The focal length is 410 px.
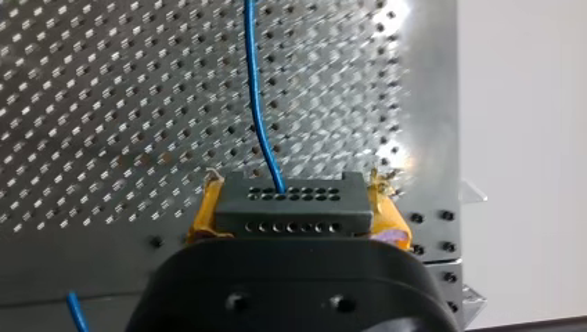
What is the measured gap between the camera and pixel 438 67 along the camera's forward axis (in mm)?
383

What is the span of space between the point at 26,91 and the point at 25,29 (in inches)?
2.08

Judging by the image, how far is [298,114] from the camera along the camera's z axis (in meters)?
0.377

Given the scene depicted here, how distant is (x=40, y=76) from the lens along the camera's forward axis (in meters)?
0.361

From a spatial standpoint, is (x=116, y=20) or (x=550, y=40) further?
(x=550, y=40)

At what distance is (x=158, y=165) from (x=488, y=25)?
13.10 inches

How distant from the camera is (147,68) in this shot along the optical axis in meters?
0.366

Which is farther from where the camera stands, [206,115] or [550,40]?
[550,40]

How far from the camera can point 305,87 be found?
14.81 inches

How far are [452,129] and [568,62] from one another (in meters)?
0.135

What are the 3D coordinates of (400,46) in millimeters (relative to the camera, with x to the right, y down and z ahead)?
(99, -114, 380)

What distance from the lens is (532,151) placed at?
0.415 m

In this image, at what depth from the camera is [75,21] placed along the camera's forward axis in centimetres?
35.9

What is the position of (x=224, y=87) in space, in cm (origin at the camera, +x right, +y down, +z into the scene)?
(-6.1, -7.5, 37.4)

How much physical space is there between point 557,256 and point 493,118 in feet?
0.545

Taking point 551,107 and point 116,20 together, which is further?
point 551,107

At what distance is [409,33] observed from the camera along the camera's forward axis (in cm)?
37.9
